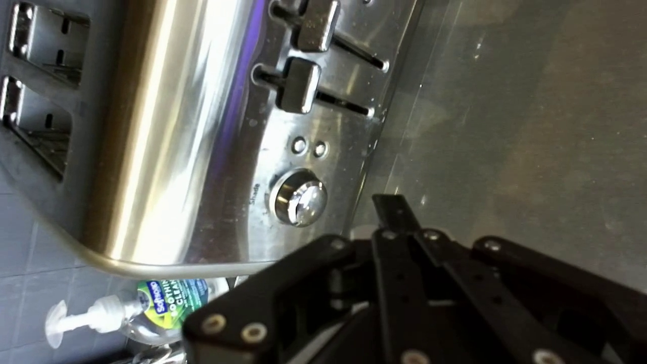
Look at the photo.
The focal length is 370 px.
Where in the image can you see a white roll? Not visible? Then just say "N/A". N/A
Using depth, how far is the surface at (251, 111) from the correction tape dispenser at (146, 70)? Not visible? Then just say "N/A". N/A
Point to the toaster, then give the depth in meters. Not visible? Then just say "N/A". (181, 132), 0.187 meters
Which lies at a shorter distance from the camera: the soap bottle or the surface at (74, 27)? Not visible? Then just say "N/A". The surface at (74, 27)
